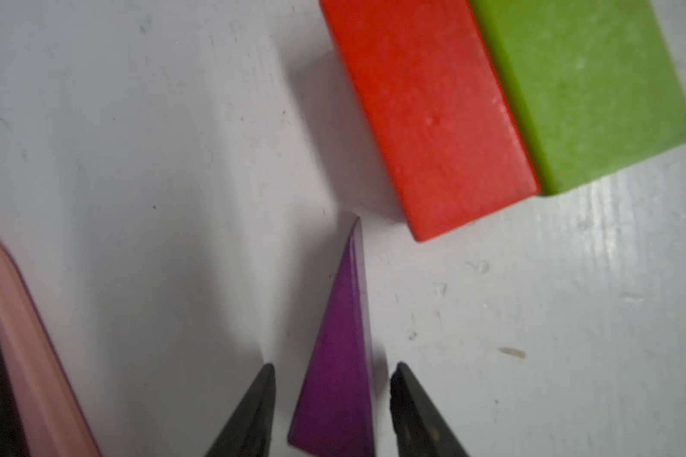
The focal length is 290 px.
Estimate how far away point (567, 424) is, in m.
0.10
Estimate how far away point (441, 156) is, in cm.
6.6
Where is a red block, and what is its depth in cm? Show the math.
Position in the image: (396, 12)
Edge pixels: (365, 113), (490, 64)
Size in the image = sqrt((490 - 365)**2 + (113 - 64)**2) = 134 px
Physical size ~ 2.8 cm
Distance = focal length * physical size / size in the image = 290 * 2.8 / 134 = 6.1 cm
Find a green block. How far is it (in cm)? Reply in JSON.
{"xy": [581, 58], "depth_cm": 5.9}
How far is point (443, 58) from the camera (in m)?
0.06
